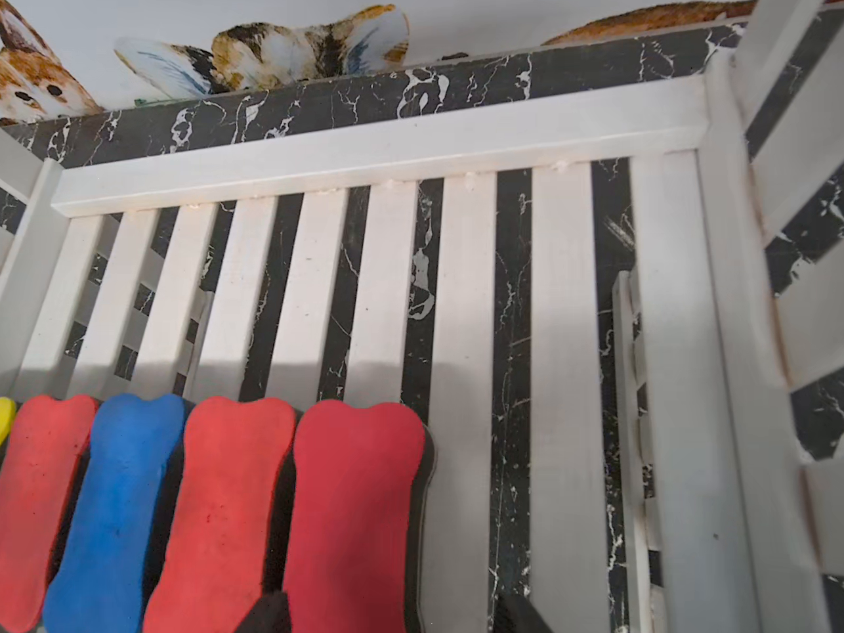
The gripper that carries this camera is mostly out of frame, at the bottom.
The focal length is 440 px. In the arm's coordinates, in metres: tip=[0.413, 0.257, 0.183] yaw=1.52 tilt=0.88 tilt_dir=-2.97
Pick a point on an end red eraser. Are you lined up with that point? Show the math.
End red eraser: pixel (353, 544)
Going straight down, the gripper lands at: (409, 609)
Offset right in the picture ≈ -0.015 m
Offset up in the picture ≈ 0.013 m
Picture right, in the arm's axes = (cos(yaw), sin(yaw)) = (cos(1.52), sin(1.52)) = (0.051, 0.999)
Picture up, in the arm's axes = (-sin(yaw), cos(yaw)) = (-0.999, 0.051)
Move = offset right × picture right + offset up × picture up = -0.015 × (0.051, 0.999) + 0.013 × (-0.999, 0.051) = (-0.014, -0.014) m
Target = tip + move = (0.413, 0.257) + (-0.014, -0.014) = (0.399, 0.243) m
Distance to move = √((-0.014)² + (-0.014)²) = 0.01980 m
Lined up (within 0.02 m)? 0.01980 < 0.02, so yes
